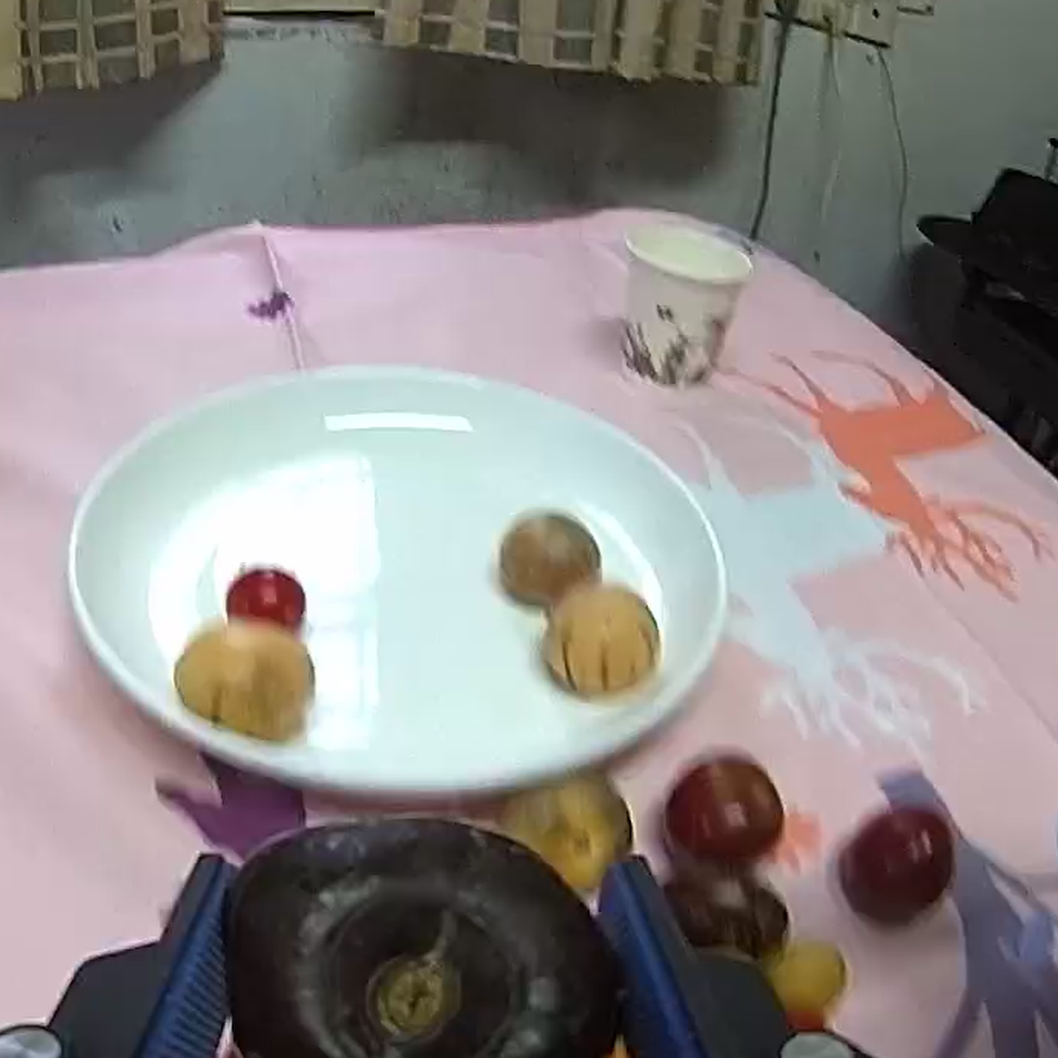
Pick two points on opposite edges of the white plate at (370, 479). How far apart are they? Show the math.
True size ~ 24.8 cm
Opposite edges: (69, 582), (724, 582)
Size in the image = 724 - 69 = 655 px
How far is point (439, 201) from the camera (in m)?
1.084
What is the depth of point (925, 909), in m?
0.268
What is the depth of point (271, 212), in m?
1.032
